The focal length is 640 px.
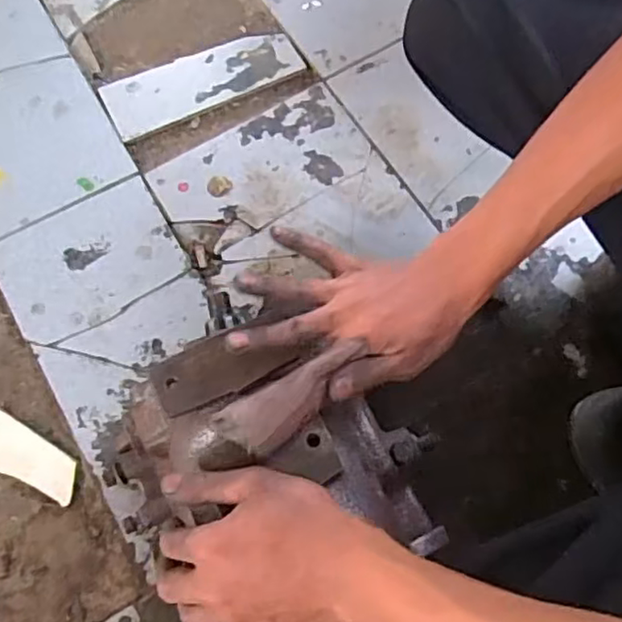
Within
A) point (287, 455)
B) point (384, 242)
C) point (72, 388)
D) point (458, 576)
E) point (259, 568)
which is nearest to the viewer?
point (458, 576)

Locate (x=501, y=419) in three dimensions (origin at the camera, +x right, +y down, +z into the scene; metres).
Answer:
(0.191, 0.107, 0.643)

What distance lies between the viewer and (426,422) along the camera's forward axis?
2.100 ft

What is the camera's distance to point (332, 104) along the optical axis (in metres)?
0.759

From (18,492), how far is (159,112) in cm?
45.1

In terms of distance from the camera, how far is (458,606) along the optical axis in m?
0.282

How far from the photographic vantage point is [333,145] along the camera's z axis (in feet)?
2.432

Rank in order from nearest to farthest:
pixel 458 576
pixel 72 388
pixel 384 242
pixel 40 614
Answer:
pixel 458 576
pixel 40 614
pixel 72 388
pixel 384 242

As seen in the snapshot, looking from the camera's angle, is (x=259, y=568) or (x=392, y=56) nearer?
(x=259, y=568)

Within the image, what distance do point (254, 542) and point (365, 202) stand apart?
17.75 inches

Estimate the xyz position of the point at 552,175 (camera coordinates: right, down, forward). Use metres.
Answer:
(0.151, -0.086, 0.396)

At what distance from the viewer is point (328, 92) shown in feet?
2.516

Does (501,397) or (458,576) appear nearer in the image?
(458,576)

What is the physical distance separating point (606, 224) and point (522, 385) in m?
0.240

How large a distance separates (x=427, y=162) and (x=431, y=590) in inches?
21.13

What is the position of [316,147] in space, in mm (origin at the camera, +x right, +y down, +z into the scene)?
(6, -193, 740)

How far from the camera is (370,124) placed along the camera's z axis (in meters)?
0.752

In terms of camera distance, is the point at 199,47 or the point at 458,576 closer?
the point at 458,576

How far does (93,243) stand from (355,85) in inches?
14.33

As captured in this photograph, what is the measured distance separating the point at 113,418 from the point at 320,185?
0.338 m

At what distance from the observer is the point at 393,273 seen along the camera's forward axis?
45.0cm

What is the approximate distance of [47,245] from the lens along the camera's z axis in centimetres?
69.7

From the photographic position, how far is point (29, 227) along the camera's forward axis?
2.313ft
